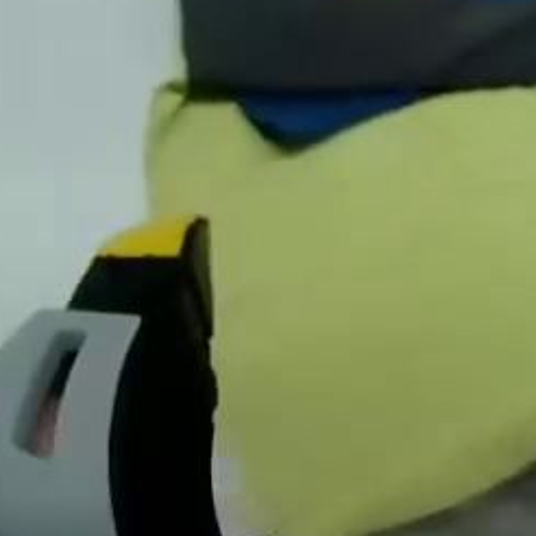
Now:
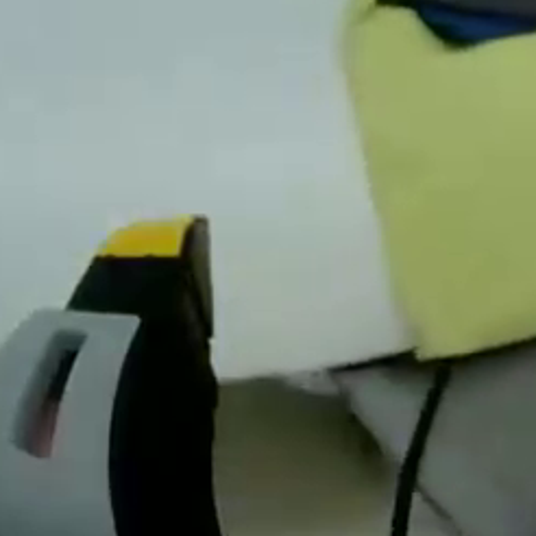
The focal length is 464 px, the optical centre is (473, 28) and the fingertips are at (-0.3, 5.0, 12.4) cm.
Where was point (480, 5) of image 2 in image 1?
[329, 80]
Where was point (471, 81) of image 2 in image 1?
[315, 196]
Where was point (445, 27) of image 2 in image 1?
[279, 121]
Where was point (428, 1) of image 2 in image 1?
[254, 87]
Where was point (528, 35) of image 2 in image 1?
[400, 110]
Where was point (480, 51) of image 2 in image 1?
[329, 147]
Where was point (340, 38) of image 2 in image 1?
[142, 159]
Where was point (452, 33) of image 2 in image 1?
[288, 129]
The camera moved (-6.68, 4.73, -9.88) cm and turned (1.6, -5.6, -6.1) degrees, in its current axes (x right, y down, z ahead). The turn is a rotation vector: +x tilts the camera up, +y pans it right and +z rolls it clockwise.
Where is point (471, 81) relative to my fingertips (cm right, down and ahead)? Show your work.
In image 1: (315, 196)
Lens distortion: too large to triangulate
Estimated depth ≈ 31.1 cm
Right of the camera = (x − centre x) × depth / focal length = (471 − 473) × 31.1 / 464 = -0.1 cm
Down from the camera = (y − centre y) × depth / focal length = (81 − 28) × 31.1 / 464 = 3.6 cm
From the fingertips = (right, down, depth) − fingertips = (-0.1, 3.6, 31.1) − (-0.3, 5.0, 12.4) = (0.2, -1.4, 18.7) cm
Would closing now pinch that exact spot? no
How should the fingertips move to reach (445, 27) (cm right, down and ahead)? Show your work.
In image 1: (279, 121)
Lens distortion: too large to triangulate
Estimated depth ≈ 32.8 cm
Right of the camera = (x − centre x) × depth / focal length = (445 − 473) × 32.8 / 464 = -2.0 cm
Down from the camera = (y − centre y) × depth / focal length = (27 − 28) × 32.8 / 464 = -0.1 cm
From the fingertips = (right, down, depth) − fingertips = (-2.0, -0.1, 32.8) − (-0.3, 5.0, 12.4) = (-1.7, -5.1, 20.4) cm
Would closing now pinch that exact spot? no
